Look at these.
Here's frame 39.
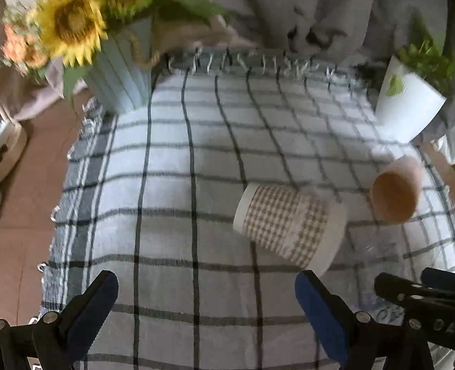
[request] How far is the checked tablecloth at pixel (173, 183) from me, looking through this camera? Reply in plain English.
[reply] The image puts the checked tablecloth at pixel (173, 183) at a depth of 24.8 centimeters.
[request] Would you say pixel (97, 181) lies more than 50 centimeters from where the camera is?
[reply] No.
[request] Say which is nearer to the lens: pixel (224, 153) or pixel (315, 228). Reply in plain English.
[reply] In this photo, of pixel (224, 153) and pixel (315, 228), the one closer to the camera is pixel (315, 228).
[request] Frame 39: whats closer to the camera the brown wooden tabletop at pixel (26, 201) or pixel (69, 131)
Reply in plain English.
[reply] The nearer to the camera, of the brown wooden tabletop at pixel (26, 201) and pixel (69, 131), is the brown wooden tabletop at pixel (26, 201).
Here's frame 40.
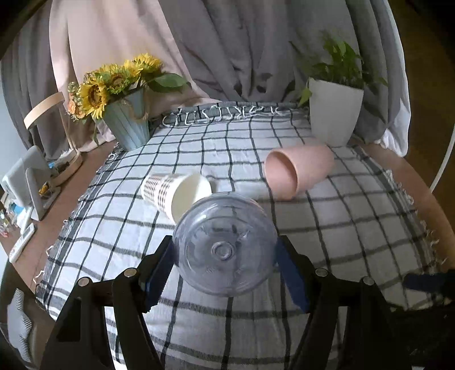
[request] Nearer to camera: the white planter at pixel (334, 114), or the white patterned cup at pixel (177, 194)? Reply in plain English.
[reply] Checking the white planter at pixel (334, 114) against the white patterned cup at pixel (177, 194), the one with less depth is the white patterned cup.
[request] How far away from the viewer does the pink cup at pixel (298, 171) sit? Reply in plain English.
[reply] As far as I can tell, the pink cup at pixel (298, 171) is 20.6 centimeters from the camera.
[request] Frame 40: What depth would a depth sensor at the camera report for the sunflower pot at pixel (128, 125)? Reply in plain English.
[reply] Looking through the camera, the sunflower pot at pixel (128, 125) is about 39.6 centimeters away.
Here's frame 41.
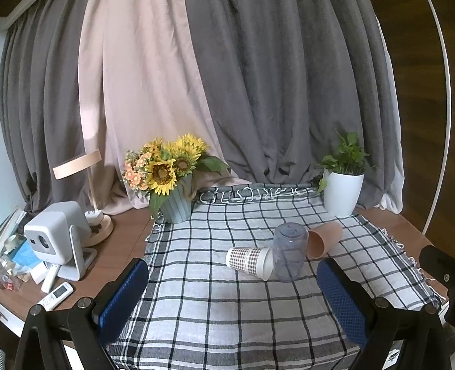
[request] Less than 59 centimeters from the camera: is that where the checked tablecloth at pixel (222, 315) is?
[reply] Yes.
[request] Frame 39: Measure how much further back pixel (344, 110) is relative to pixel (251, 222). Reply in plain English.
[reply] The depth gap between pixel (251, 222) and the farther pixel (344, 110) is 18.8 centimeters.
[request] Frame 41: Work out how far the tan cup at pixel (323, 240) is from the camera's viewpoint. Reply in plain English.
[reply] As far as I can tell, the tan cup at pixel (323, 240) is 41.6 centimeters from the camera.
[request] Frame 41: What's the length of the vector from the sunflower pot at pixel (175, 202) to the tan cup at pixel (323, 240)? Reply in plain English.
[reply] The straight-line distance between the sunflower pot at pixel (175, 202) and the tan cup at pixel (323, 240) is 43.8 centimeters.
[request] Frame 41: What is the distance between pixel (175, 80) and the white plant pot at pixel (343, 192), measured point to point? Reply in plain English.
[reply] distance from pixel (175, 80) to the white plant pot at pixel (343, 192) is roughly 65.0 centimeters
